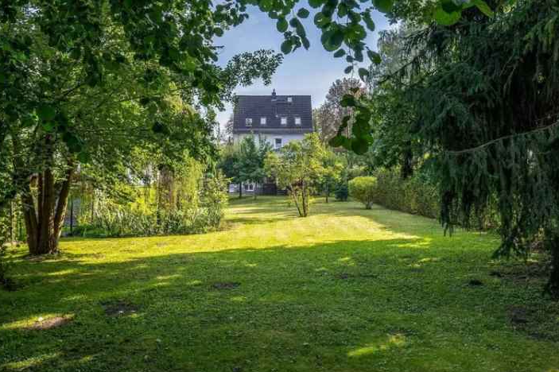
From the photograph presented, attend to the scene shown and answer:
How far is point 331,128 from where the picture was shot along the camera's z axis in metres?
48.5

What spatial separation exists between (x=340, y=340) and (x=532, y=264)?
17.0 ft

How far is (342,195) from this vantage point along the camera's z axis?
28.7 metres

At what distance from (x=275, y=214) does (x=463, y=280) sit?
14006 mm

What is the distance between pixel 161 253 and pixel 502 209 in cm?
764

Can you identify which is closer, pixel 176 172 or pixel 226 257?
pixel 226 257

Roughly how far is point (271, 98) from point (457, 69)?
38972 mm

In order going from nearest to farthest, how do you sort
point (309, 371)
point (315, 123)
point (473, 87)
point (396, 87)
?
1. point (309, 371)
2. point (473, 87)
3. point (396, 87)
4. point (315, 123)

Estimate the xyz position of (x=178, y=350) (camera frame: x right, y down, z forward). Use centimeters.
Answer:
(-101, 165, 407)

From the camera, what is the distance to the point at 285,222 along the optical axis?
16.6m

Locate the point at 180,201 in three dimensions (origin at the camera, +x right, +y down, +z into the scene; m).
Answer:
(-3.50, 0.55, 14.31)

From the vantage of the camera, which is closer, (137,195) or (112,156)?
(112,156)

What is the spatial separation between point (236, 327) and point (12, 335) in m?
2.49

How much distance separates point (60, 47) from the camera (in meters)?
3.15

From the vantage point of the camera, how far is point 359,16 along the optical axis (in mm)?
2041

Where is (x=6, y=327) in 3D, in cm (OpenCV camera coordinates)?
(-324, 168, 482)

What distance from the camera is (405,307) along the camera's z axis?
17.7ft

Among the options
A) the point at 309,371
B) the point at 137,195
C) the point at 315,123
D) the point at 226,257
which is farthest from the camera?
the point at 315,123

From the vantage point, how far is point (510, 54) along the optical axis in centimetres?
510

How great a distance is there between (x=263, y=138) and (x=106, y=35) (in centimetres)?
2949

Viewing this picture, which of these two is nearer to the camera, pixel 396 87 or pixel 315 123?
pixel 396 87

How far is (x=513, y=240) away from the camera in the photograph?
4951 mm

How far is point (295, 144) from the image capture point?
60.2ft
